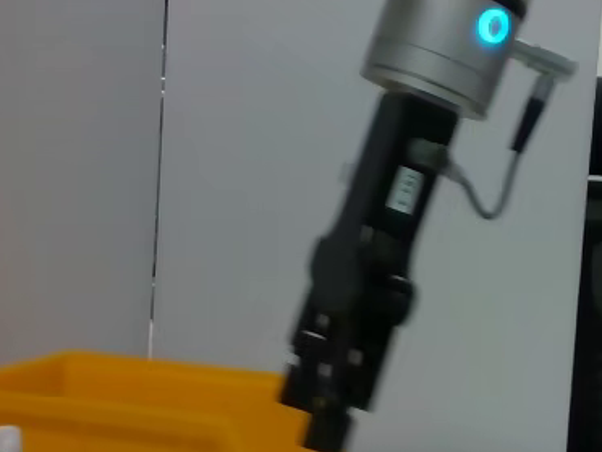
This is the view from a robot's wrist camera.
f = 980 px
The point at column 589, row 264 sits 185 centimeters from the camera.
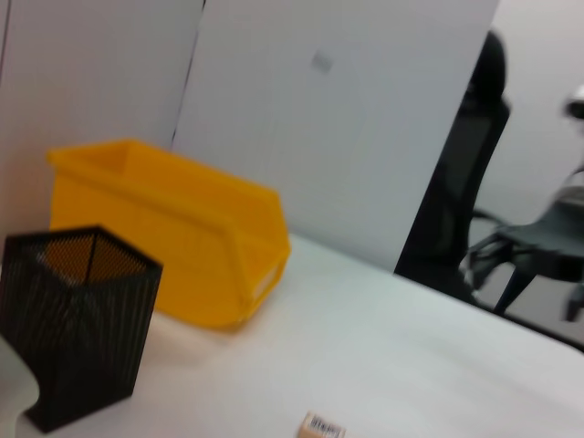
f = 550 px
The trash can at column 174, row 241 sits 49 centimeters from the camera.
